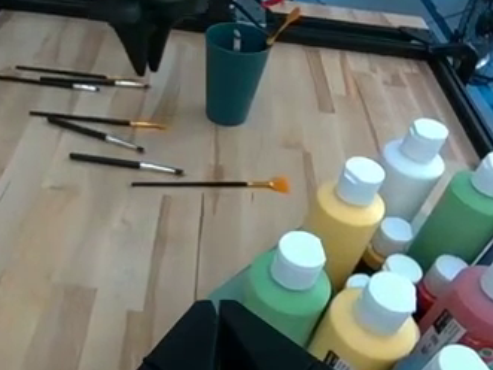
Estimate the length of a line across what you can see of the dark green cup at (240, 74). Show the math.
Actual size ≈ 6.6 cm
Opposite edges: (206, 74), (261, 74)
Size in pixels = 261 - 206 = 55 px
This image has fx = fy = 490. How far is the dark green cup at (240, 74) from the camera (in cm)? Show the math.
Distance = focal length * actual size / size in pixels = 490 * 6.6 / 55 = 58.8 cm
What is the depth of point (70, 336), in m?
0.402
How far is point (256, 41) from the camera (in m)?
0.580
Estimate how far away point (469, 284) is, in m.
0.292
